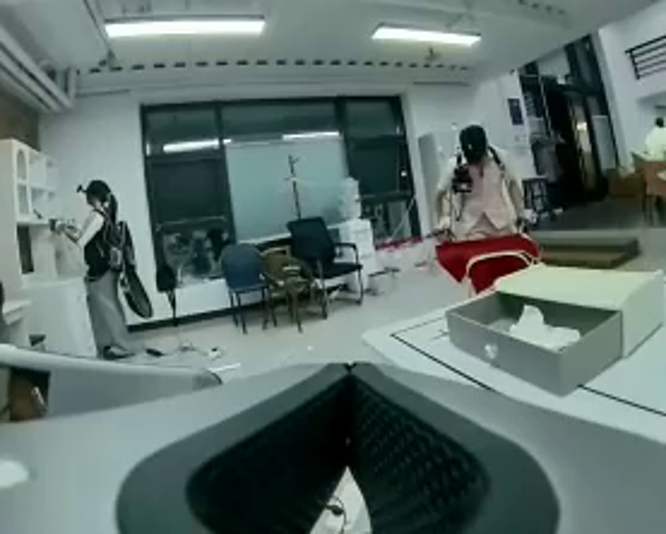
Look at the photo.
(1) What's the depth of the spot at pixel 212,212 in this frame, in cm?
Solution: 403.4
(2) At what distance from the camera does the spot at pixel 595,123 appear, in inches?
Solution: 160.7
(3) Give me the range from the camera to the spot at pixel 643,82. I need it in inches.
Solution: 136.2
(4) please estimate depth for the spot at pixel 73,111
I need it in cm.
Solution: 321.2
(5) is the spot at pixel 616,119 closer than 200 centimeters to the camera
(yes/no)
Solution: no
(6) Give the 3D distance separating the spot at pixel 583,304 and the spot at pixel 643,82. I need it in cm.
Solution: 541.2
